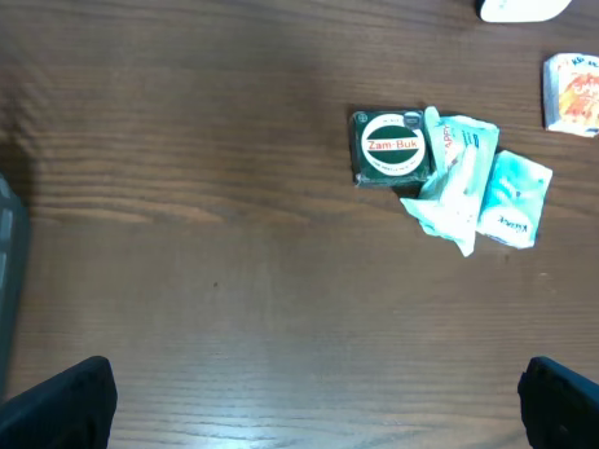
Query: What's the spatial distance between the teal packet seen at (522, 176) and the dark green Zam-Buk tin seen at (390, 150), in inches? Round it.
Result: The dark green Zam-Buk tin seen at (390, 150) lies at a distance from the teal packet seen at (522, 176) of about 5 in.
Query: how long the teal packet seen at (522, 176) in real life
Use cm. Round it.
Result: At full length, the teal packet seen at (522, 176) measures close to 8 cm.
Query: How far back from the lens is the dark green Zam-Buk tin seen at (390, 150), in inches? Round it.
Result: The range from the camera to the dark green Zam-Buk tin seen at (390, 150) is 14 in.
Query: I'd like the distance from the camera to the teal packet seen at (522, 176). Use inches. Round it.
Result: The range from the camera to the teal packet seen at (522, 176) is 14 in.
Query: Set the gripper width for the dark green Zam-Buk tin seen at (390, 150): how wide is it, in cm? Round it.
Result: The width of the dark green Zam-Buk tin seen at (390, 150) is 7 cm.
